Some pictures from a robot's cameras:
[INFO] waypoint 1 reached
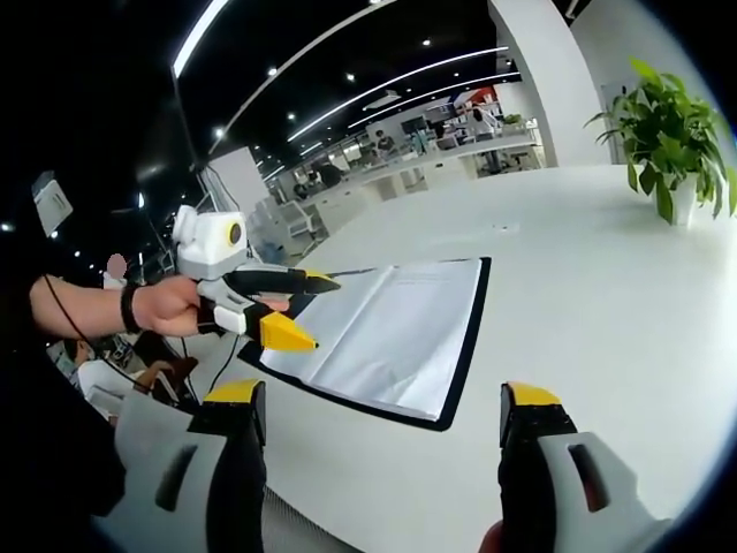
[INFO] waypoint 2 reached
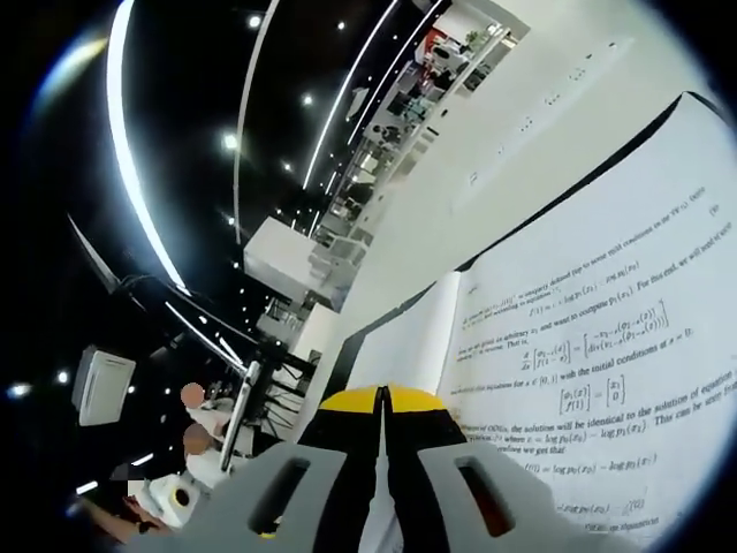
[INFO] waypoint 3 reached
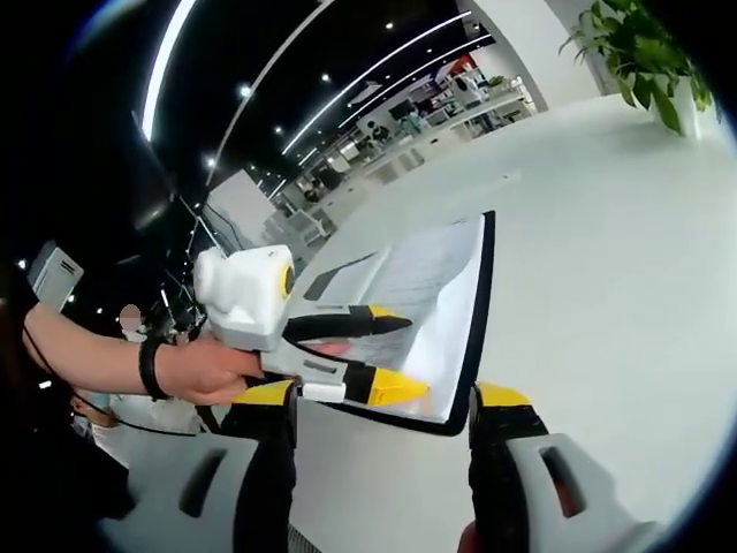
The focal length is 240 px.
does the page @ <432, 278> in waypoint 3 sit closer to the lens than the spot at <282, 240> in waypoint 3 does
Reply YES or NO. YES
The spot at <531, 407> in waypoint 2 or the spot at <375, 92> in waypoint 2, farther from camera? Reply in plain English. Given the spot at <531, 407> in waypoint 2 and the spot at <375, 92> in waypoint 2, the farther one from the lens is the spot at <375, 92> in waypoint 2.
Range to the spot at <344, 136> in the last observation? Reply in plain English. From the lens, the spot at <344, 136> in the last observation is about 462.5 centimetres away.
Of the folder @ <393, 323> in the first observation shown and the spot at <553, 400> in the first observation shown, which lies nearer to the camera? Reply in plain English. Between the folder @ <393, 323> in the first observation shown and the spot at <553, 400> in the first observation shown, the one closer to the camera is the spot at <553, 400> in the first observation shown.
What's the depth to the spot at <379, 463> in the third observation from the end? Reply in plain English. The spot at <379, 463> in the third observation from the end lies at roughly 19.3 centimetres from the camera.
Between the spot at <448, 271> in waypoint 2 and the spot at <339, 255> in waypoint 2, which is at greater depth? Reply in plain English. Between the spot at <448, 271> in waypoint 2 and the spot at <339, 255> in waypoint 2, the more distant from the lens is the spot at <339, 255> in waypoint 2.
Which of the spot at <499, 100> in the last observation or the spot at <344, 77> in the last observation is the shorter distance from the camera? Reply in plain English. The nearer to the camera, of the spot at <499, 100> in the last observation and the spot at <344, 77> in the last observation, is the spot at <499, 100> in the last observation.
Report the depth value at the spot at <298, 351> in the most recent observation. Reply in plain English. The spot at <298, 351> in the most recent observation sits 18.1 centimetres from the camera.
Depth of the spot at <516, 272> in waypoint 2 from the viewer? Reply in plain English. The camera depth at the spot at <516, 272> in waypoint 2 is 10.0 centimetres.
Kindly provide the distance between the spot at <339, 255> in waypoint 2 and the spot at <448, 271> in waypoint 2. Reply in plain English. Taking depth into account, the spot at <339, 255> in waypoint 2 and the spot at <448, 271> in waypoint 2 are 332.7 centimetres apart.
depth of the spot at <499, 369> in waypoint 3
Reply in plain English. The estimated depth of the spot at <499, 369> in waypoint 3 from the camera is 16.7 centimetres.
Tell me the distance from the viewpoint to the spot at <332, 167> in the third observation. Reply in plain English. The estimated depth of the spot at <332, 167> in the third observation from the camera is 460.7 centimetres.
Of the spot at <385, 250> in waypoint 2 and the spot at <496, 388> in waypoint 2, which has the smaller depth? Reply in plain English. Between the spot at <385, 250> in waypoint 2 and the spot at <496, 388> in waypoint 2, the one closer to the camera is the spot at <496, 388> in waypoint 2.
